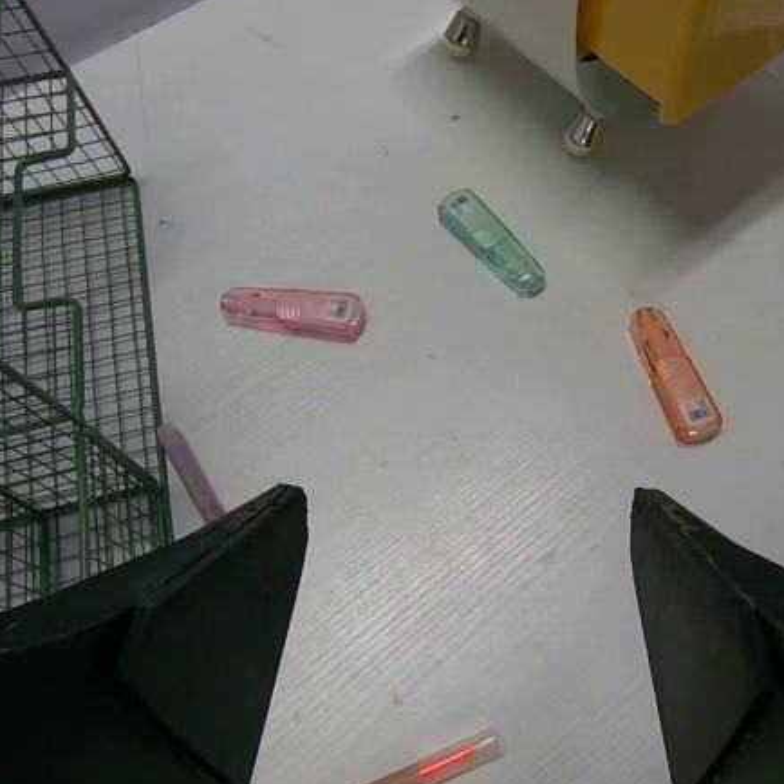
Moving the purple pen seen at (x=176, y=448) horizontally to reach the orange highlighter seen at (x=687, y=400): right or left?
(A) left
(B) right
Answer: B
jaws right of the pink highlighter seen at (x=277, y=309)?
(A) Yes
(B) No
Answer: A
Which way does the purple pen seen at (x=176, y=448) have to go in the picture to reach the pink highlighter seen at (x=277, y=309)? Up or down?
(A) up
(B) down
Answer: A
